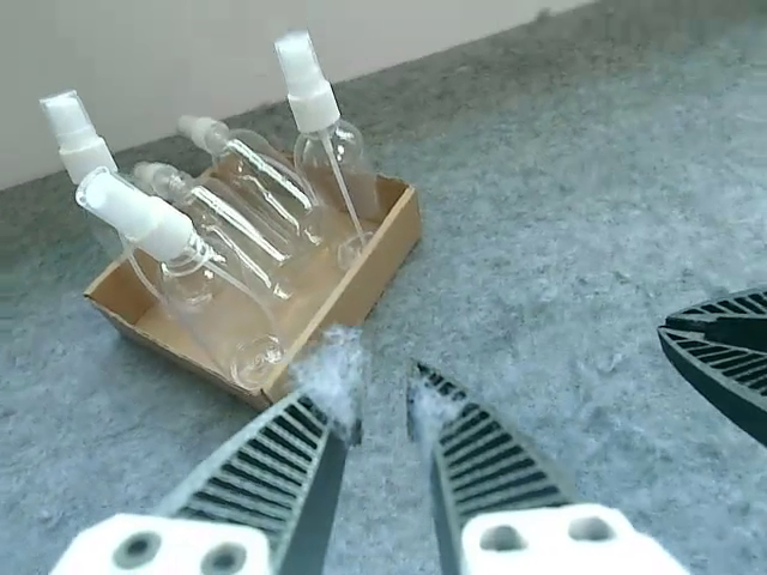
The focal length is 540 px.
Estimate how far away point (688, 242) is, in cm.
31.4
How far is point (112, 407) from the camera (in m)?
0.327
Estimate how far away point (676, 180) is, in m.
0.344
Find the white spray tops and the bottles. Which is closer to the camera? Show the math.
White spray tops: at (307, 78), depth ≈ 26.4 cm
Bottles: at (258, 198), depth ≈ 35.5 cm
Comparison: 26.4 < 35.5
Closer to the camera: white spray tops
